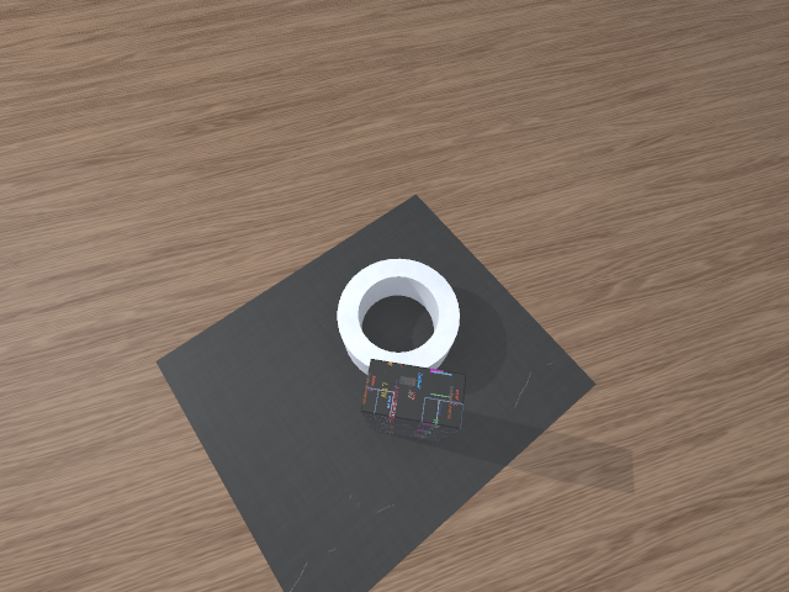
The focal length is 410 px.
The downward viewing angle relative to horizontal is 67 degrees.
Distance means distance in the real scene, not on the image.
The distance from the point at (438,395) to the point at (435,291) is 14.9 centimetres.
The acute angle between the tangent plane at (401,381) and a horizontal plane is 0 degrees.
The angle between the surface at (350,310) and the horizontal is 0 degrees.
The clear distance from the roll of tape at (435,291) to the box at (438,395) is 1.2 centimetres.
